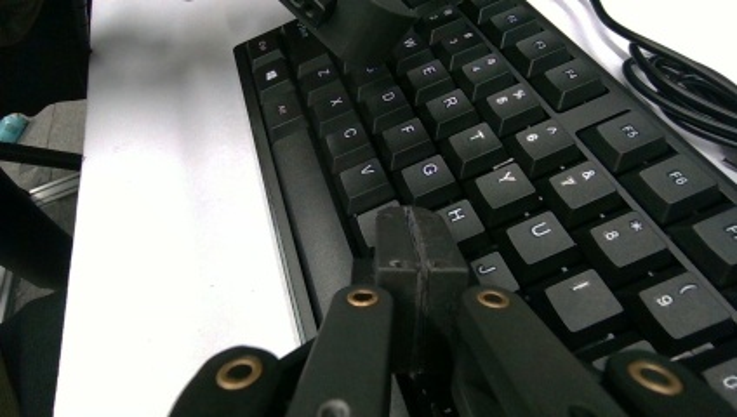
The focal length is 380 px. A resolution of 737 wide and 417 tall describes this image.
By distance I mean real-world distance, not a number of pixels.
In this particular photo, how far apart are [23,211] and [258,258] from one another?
0.307 metres

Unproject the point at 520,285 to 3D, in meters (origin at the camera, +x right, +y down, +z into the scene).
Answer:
(0.042, 0.021, 0.104)

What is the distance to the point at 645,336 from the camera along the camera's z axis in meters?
0.091

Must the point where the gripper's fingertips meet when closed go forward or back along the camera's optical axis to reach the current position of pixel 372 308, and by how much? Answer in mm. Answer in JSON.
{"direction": "back", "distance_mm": 50}

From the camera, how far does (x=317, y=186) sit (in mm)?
133

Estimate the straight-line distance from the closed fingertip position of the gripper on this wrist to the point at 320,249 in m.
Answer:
0.026

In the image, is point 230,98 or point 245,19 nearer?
point 230,98

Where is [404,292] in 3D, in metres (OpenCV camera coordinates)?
(0.007, 0.016, 0.070)

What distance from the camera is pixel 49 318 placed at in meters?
0.237

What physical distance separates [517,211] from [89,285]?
0.167 metres

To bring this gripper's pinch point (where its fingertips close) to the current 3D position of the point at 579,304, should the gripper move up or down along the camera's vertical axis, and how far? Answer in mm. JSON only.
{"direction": "down", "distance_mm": 18}

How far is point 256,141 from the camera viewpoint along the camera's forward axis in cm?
15.6

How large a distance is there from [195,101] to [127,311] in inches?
4.37

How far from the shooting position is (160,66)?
0.729ft

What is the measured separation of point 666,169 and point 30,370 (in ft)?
1.037

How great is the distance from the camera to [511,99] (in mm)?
130

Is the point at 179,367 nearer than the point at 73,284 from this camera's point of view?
Yes

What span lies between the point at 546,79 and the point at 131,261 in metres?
0.176

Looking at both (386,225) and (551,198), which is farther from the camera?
(551,198)

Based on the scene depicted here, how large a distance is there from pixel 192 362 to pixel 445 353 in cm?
9.6

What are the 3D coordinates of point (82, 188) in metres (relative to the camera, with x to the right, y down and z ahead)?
(-0.140, -0.010, 0.184)

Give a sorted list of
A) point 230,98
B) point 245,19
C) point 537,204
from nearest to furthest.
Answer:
point 537,204 < point 230,98 < point 245,19

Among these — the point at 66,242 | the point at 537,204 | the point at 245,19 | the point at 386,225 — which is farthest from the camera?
the point at 66,242

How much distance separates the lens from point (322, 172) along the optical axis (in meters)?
0.135

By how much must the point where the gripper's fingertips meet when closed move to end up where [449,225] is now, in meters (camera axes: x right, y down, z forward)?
(0.015, -0.002, 0.001)

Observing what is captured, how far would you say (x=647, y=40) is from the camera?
143mm

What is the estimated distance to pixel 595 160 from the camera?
0.379ft
